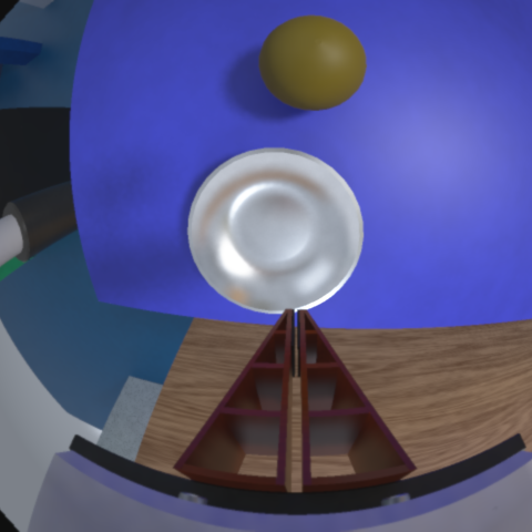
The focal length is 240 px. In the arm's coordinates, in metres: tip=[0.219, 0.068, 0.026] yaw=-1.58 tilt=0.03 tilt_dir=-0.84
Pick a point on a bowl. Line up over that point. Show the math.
Bowl: at (275, 231)
Where the gripper would land: (293, 232)
Offset right in the picture ≈ -0.015 m
Offset up in the picture ≈ 0.002 m
Picture right, in the arm's axes = (cos(yaw), sin(yaw)) = (cos(-1.58), sin(-1.58)) = (-0.009, -1.000)
Picture up, in the arm's axes = (-sin(yaw), cos(yaw)) = (1.000, -0.009)
Move = offset right × picture right + offset up × picture up = -0.015 × (-0.009, -1.000) + 0.002 × (1.000, -0.009) = (0.002, 0.015) m
Target = tip + move = (0.219, 0.068) + (0.002, 0.015) = (0.221, 0.083) m
Length of the move = √(0.002² + 0.015²) = 0.015 m
Lined up before moving (within 0.02 m)? 0.015 < 0.02, so yes
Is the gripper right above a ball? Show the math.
Ball: at (313, 62)
Where the gripper would land: (293, 232)
Offset right in the picture ≈ 0.010 m
Offset up in the picture ≈ 0.113 m
Picture right, in the arm's axes = (cos(yaw), sin(yaw)) = (cos(-1.58), sin(-1.58)) = (-0.009, -1.000)
Picture up, in the arm's axes = (-sin(yaw), cos(yaw)) = (1.000, -0.009)
Move = offset right × picture right + offset up × picture up = 0.010 × (-0.009, -1.000) + 0.113 × (1.000, -0.009) = (0.113, -0.011) m
Target = tip + move = (0.219, 0.068) + (0.113, -0.011) = (0.332, 0.057) m
Length of the move = √(0.113² + (-0.011)²) = 0.114 m
Lined up (within 0.02 m)? 0.114 ≥ 0.02, so no
